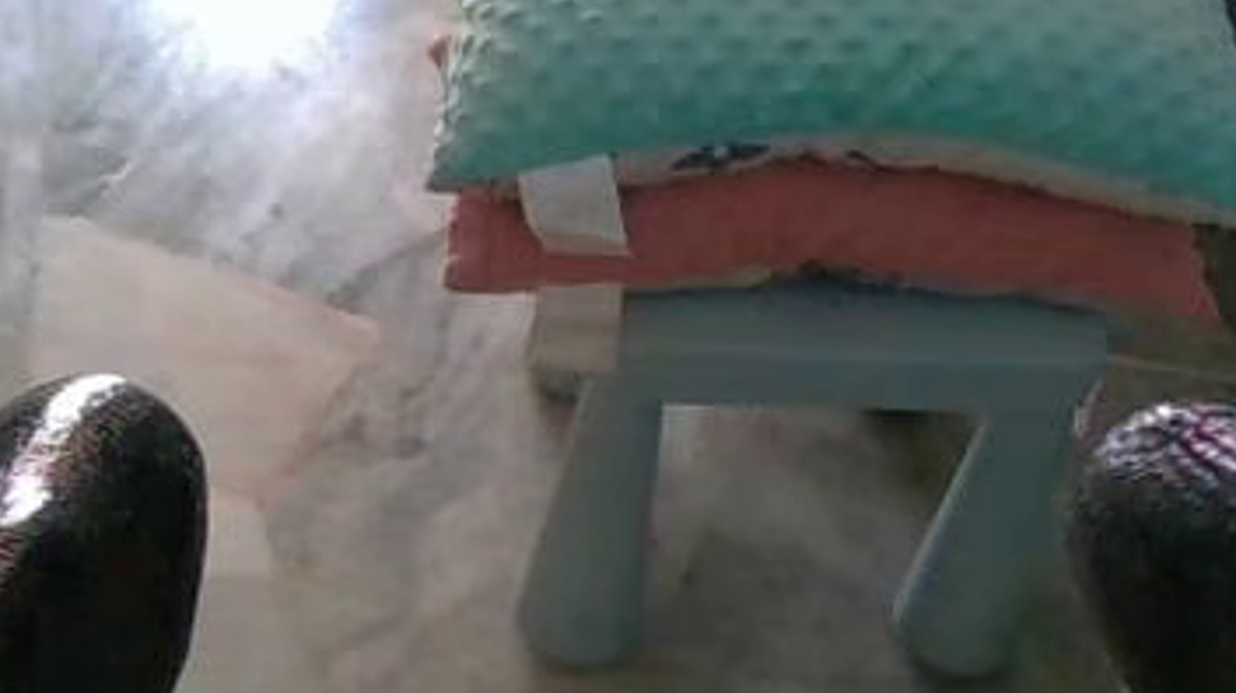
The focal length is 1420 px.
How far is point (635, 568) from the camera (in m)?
0.957
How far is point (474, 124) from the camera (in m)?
0.726
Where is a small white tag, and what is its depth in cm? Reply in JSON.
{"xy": [572, 208], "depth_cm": 73.3}
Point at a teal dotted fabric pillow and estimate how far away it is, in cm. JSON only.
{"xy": [856, 43], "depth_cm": 71.8}
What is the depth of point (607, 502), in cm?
90.4
